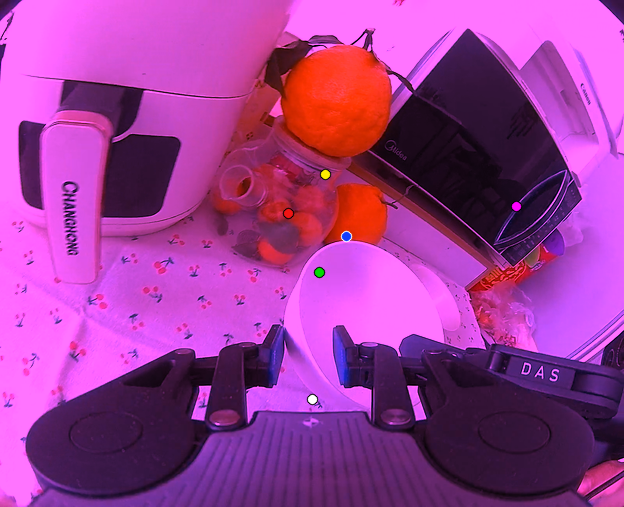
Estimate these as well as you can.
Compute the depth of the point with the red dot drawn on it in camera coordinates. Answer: That's 27.1cm.
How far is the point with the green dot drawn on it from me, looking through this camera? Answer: Somewhere near 17.6cm.
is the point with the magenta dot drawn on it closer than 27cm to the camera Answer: no
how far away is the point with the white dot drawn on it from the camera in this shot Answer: I'd estimate 22.2cm.
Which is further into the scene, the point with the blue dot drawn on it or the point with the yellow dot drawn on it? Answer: That would be the point with the blue dot drawn on it.
